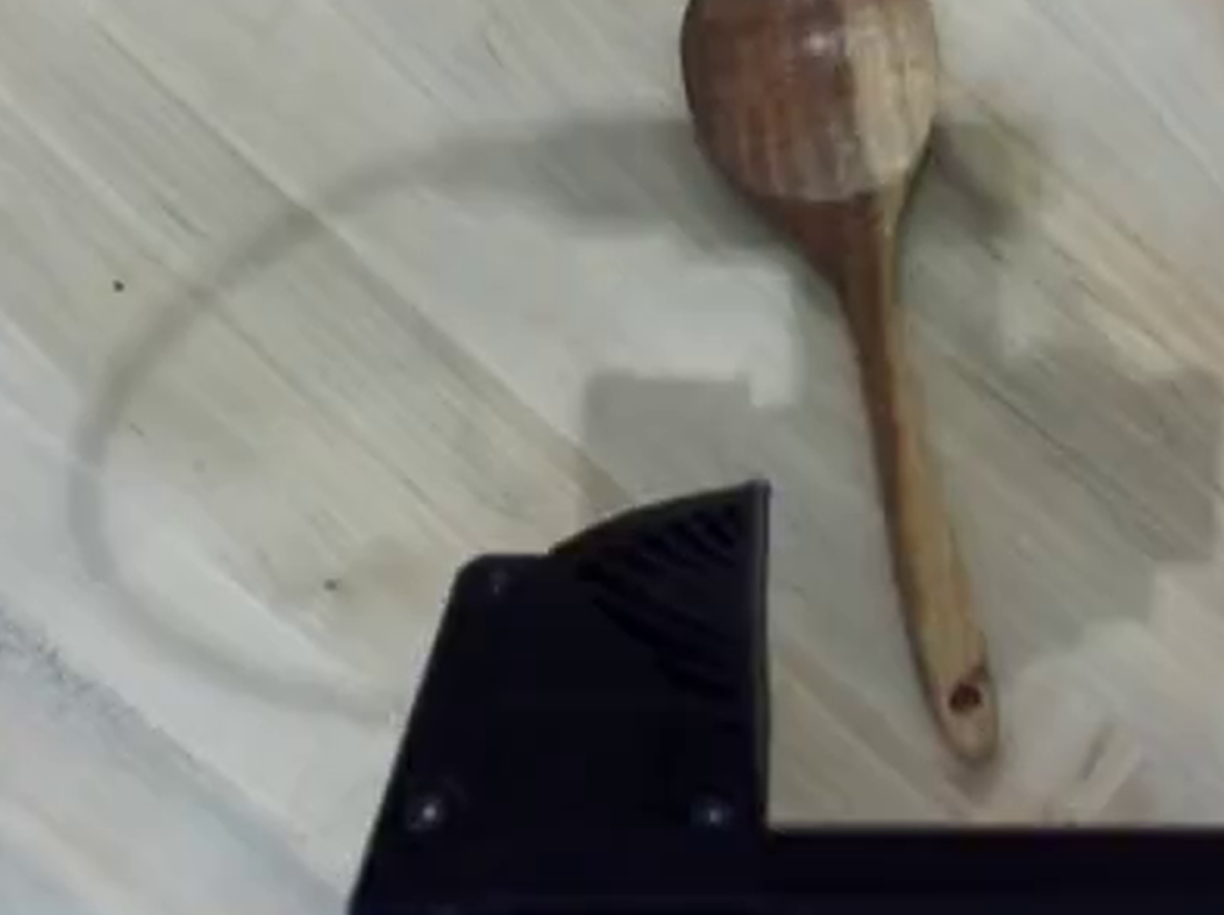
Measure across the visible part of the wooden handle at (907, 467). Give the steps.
Actual span ≈ 15.0 cm
Edge pixels: (859, 257), (974, 760)
Span in the image = sqrt((974 - 859)^2 + (760 - 257)^2) = 516 px
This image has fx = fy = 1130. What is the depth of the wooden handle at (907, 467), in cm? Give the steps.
Distance = focal length * actual span / span in the image = 1130 * 15.0 / 516 = 32.8 cm
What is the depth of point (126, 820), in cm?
32.2
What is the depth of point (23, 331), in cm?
30.5
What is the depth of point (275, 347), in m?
0.312
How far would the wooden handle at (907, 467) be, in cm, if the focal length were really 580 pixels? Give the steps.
Distance = focal length * actual span / span in the image = 580 * 15.0 / 516 = 16.9 cm
